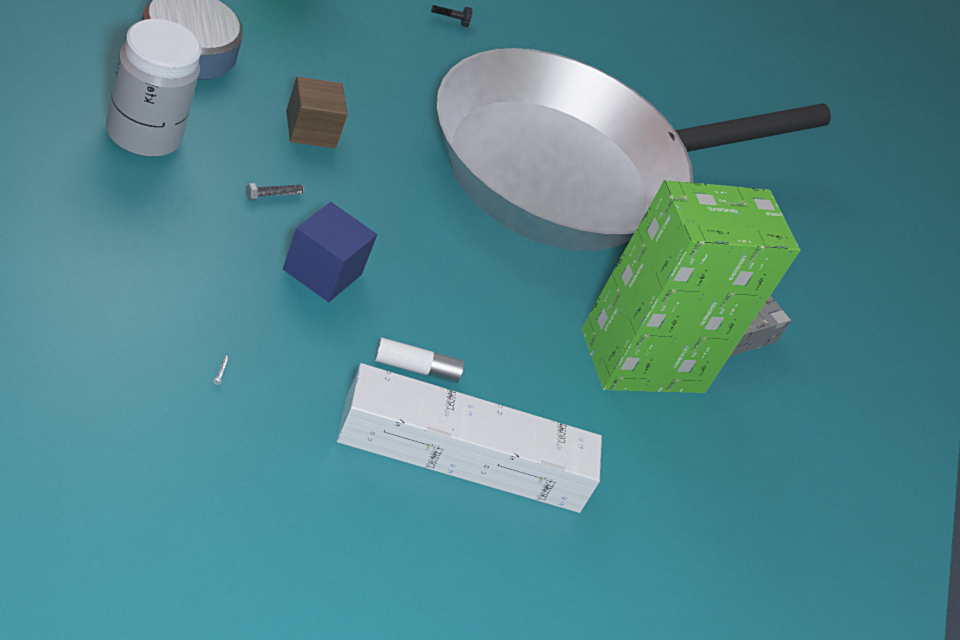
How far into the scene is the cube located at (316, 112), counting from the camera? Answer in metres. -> 1.25 m.
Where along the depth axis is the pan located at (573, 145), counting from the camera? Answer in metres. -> 1.39 m.
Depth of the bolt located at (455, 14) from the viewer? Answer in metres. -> 1.46 m.
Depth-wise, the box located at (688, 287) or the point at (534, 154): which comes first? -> The box located at (688, 287).
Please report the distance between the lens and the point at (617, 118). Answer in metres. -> 1.41 m.
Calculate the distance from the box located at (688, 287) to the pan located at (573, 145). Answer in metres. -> 0.31 m.
